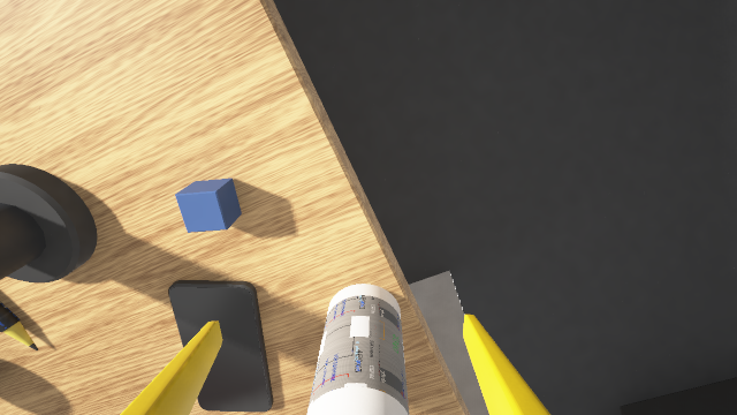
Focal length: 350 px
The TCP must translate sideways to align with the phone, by ten centimetres to the left.
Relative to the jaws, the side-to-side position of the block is nine centimetres to the left.
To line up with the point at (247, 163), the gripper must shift left.
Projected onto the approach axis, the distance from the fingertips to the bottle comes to six centimetres.
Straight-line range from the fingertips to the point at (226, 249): eighteen centimetres.
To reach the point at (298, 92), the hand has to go left.
